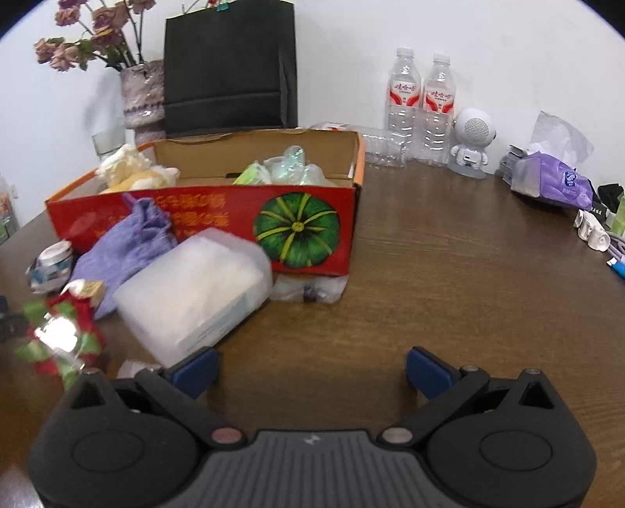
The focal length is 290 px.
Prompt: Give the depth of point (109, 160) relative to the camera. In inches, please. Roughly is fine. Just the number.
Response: 9

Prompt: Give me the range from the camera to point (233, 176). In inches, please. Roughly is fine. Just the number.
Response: 16

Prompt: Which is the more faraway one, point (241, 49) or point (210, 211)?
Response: point (241, 49)

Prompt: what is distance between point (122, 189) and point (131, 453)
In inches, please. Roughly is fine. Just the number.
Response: 12

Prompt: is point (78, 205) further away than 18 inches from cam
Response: No

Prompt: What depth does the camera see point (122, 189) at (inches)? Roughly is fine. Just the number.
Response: 10

